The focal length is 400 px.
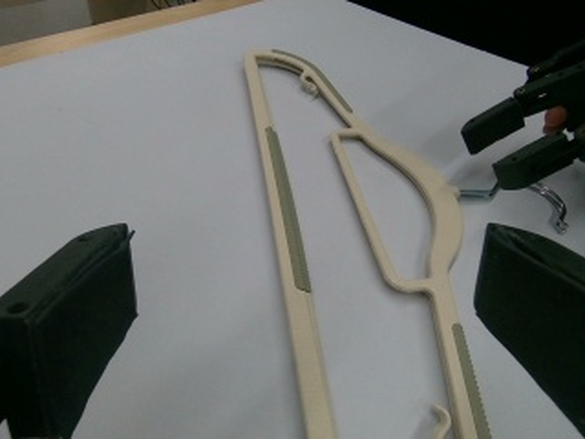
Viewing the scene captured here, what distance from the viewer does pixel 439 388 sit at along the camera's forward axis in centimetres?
18.8

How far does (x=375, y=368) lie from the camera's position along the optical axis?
0.625ft

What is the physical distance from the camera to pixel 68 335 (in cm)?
6.6

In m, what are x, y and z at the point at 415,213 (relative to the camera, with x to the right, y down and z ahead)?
(0.082, -0.004, 0.272)

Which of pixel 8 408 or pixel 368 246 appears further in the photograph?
pixel 368 246

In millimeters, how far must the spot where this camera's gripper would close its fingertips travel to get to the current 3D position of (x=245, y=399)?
94

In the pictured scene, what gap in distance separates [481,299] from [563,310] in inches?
0.87

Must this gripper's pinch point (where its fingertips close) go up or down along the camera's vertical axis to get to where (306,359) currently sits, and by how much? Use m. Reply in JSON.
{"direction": "down", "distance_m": 0.058}

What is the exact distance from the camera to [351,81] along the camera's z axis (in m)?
0.397

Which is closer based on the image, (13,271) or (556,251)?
(556,251)

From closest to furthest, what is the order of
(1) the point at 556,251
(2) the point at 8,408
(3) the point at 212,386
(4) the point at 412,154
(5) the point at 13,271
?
(2) the point at 8,408
(1) the point at 556,251
(3) the point at 212,386
(5) the point at 13,271
(4) the point at 412,154

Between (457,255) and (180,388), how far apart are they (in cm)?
17.8

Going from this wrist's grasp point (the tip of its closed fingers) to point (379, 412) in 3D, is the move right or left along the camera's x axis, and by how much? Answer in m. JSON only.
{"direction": "right", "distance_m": 0.037}

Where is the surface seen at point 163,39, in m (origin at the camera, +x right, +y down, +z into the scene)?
(-0.140, -0.195, 0.418)

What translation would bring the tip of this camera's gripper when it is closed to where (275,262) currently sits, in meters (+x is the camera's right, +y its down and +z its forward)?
(-0.012, 0.017, 0.113)

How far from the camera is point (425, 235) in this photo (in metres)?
0.258

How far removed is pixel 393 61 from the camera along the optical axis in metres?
0.443

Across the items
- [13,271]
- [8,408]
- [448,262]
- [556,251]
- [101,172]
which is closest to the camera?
[8,408]

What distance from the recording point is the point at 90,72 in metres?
0.352

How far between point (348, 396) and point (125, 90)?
0.992 ft

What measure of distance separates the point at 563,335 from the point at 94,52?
1.431 feet

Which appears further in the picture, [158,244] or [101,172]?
[101,172]

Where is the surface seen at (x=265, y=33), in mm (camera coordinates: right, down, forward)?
(-32, -216, 458)

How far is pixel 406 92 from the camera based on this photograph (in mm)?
393

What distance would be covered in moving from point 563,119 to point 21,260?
0.358m

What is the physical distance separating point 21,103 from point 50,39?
0.177 metres

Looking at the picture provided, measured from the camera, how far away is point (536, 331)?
8.0cm
